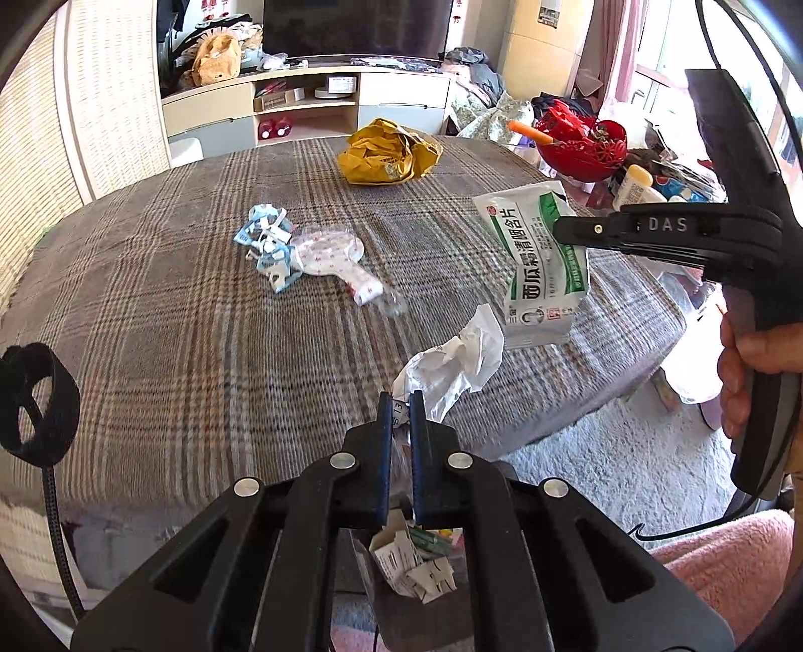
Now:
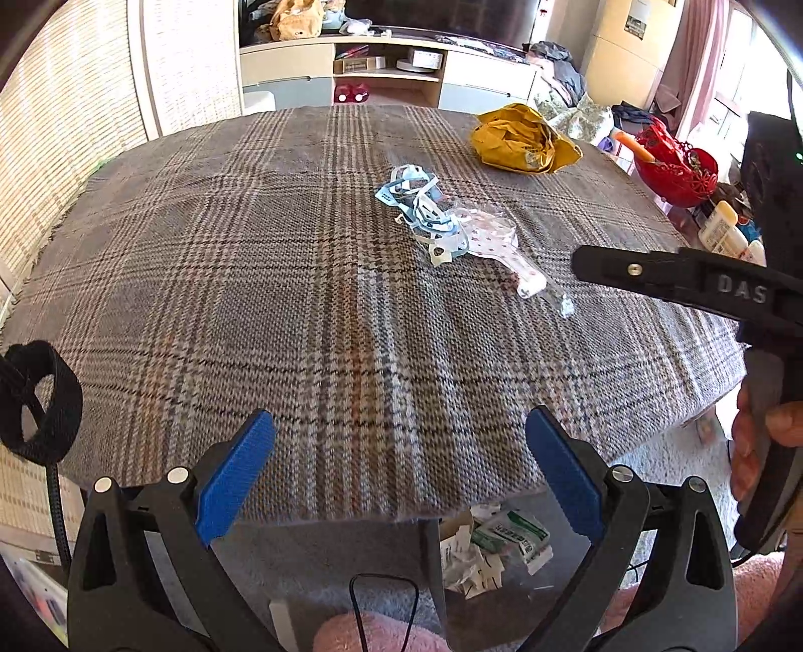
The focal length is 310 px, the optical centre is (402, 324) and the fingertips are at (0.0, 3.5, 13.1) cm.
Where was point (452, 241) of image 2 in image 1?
[283, 267]
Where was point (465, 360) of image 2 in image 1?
[293, 368]
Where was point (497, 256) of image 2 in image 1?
[336, 271]
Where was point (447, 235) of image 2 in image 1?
[280, 262]
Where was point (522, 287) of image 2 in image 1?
[357, 295]
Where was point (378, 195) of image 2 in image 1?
[237, 237]
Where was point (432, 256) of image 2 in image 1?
[272, 283]
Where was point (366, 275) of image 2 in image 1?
[223, 308]
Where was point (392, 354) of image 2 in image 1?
[233, 370]
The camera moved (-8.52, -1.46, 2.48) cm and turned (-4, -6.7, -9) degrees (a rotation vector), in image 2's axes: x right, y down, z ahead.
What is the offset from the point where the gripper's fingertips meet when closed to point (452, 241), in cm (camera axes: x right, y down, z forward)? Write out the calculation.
In image 1: (283, 267)
Lens distortion: too large to triangulate
Depth by eye ~ 19.8 cm
Right of the camera ~ 3.3 cm
Down from the camera ~ -5.5 cm
Offset = (right, down, depth) - fingertips = (3.3, -5.5, 19.8) - (0.0, 3.5, 13.1) = (3.3, -9.0, 6.7) cm
If I closed now, would that point be between the fingertips? no
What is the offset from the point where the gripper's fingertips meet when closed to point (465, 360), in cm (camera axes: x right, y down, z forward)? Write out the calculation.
In image 1: (293, 368)
Lens distortion: small
Corrected for the turn = (293, 368) rotated by (4, 6.7, 9) degrees = (329, 331)
Shift in x = 329 - 465 = -136 px
Pixels from centre = 329 - 402 = -73 px
Depth = (focal length * move right - pixels from centre * move ahead) / shift = (310 * (-8.52) - (-73) * 2.48) / (-136) = (-2641.2 - (-181.04)) / (-136) = -2460.16 / (-136) = 18.1 cm
Right of the camera ~ 3.8 cm
Down from the camera ~ 2.2 cm
Offset = (right, down, depth) - fingertips = (3.8, 2.2, 18.1) - (0.0, 3.5, 13.1) = (3.8, -1.3, 5.0) cm
If I closed now, would that point be between the fingertips? no
